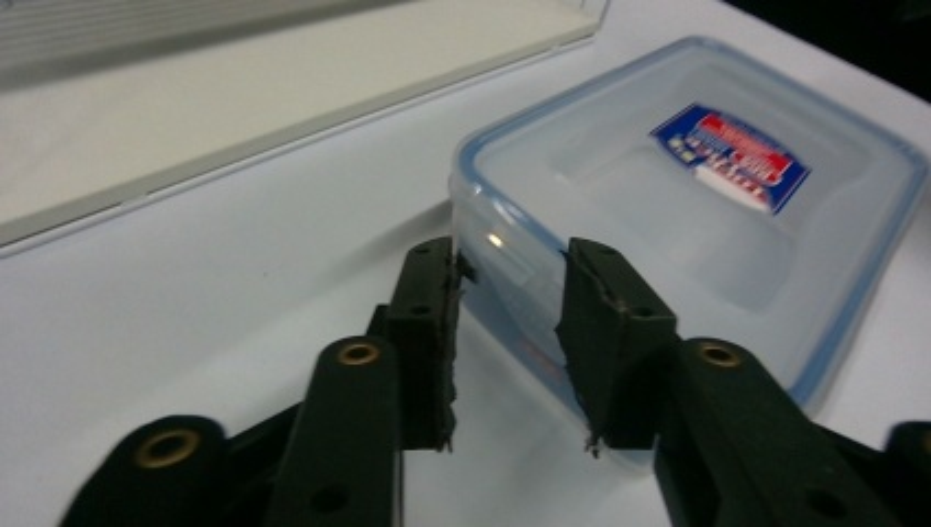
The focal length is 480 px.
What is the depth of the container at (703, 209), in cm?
14.6
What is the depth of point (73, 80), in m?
0.227
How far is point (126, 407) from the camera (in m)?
0.154
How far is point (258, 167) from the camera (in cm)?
22.9
